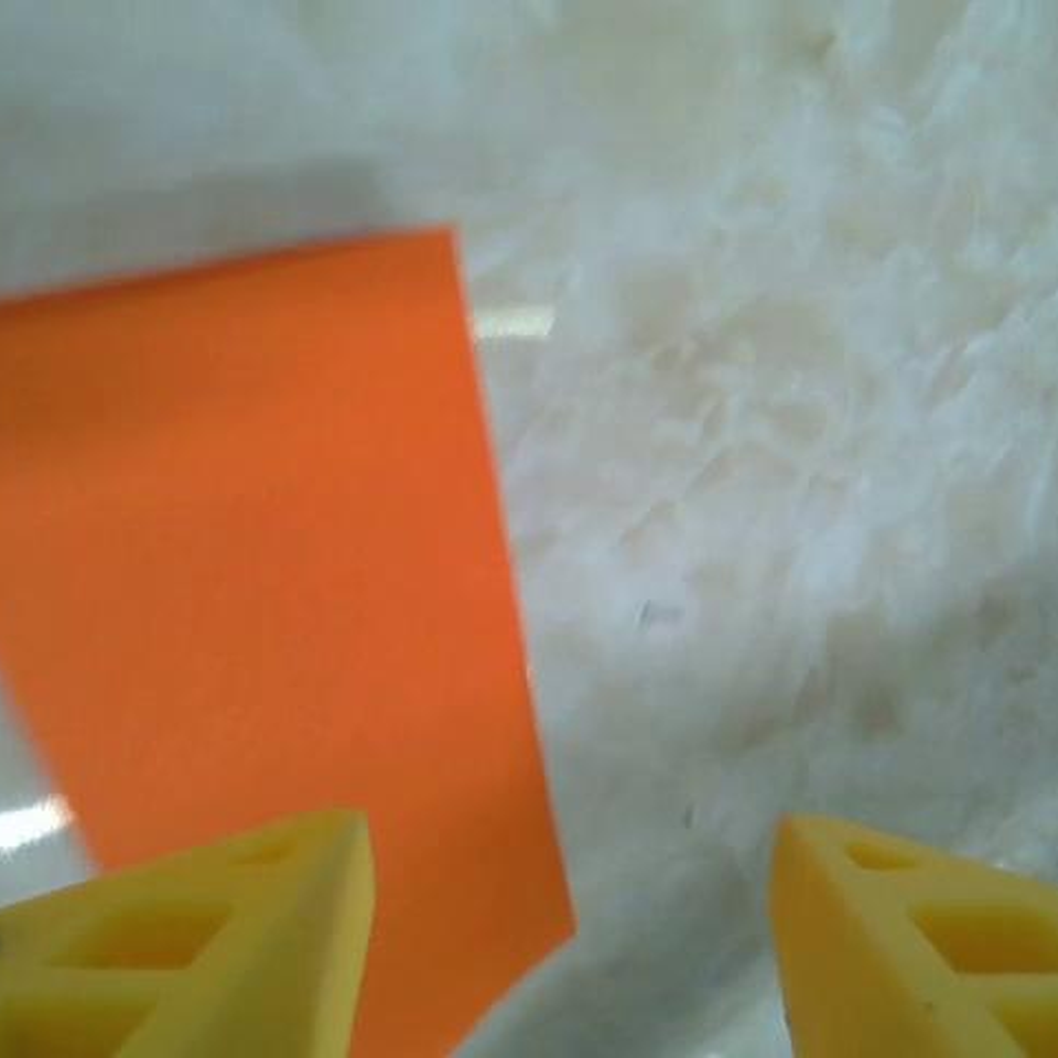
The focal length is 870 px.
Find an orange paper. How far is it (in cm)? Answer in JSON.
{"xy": [206, 490], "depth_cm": 16.4}
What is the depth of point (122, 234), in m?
0.146
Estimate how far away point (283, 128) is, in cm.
15.6
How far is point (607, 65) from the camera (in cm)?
19.0
